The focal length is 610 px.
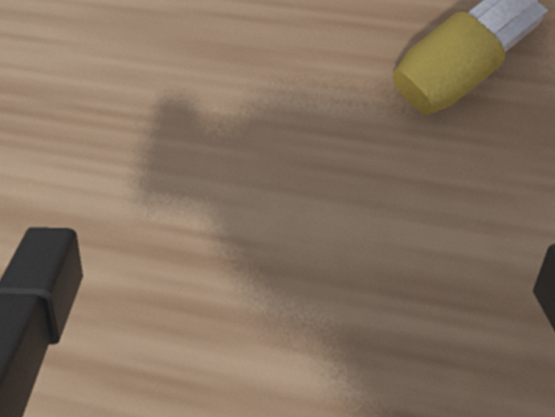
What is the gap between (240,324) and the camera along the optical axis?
0.140 meters

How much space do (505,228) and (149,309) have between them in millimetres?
83

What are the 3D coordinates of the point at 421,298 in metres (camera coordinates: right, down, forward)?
(0.032, 0.020, 0.140)

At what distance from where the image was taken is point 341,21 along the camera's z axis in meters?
0.157

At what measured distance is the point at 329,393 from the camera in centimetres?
13.6

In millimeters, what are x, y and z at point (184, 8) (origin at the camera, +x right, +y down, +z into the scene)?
(-25, -53, 161)

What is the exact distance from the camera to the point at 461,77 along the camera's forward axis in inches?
5.50

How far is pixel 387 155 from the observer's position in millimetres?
148

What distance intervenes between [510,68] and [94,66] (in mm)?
105

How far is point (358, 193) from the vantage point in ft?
0.480

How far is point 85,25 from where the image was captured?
0.161m

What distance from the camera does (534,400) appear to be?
13.4cm

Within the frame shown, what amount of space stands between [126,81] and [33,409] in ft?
0.270

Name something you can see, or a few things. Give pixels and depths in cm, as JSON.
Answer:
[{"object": "plug", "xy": [466, 48], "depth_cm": 14.0}]
